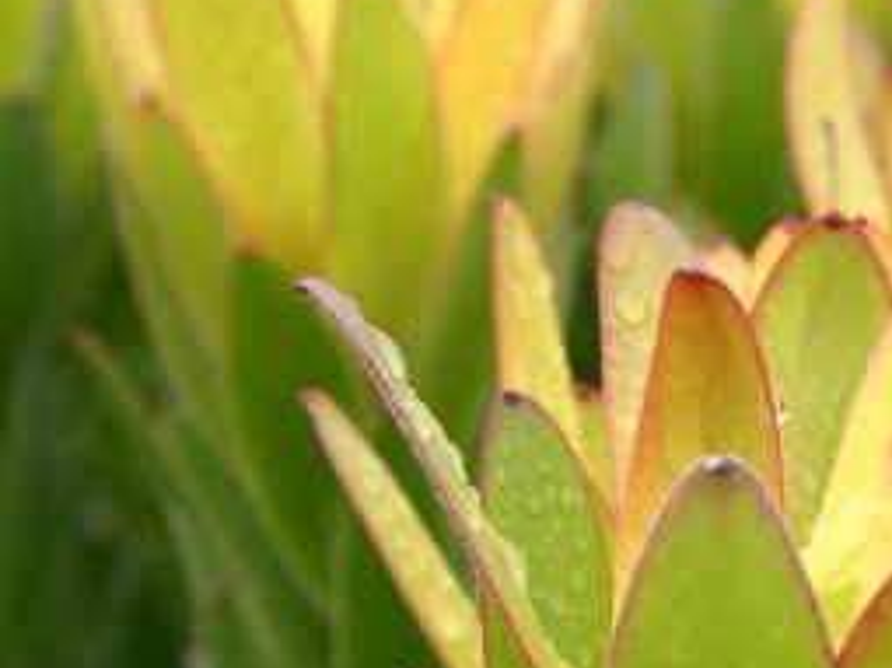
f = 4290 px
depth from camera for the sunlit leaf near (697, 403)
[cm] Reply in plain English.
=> The range from the camera to the sunlit leaf near (697, 403) is 44.3 cm.
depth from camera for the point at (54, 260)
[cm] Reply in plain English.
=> The range from the camera to the point at (54, 260) is 65.6 cm.
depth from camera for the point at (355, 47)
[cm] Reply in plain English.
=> The range from the camera to the point at (355, 47) is 57.7 cm.
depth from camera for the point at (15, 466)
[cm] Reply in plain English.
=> The range from the camera to the point at (15, 466) is 64.9 cm.
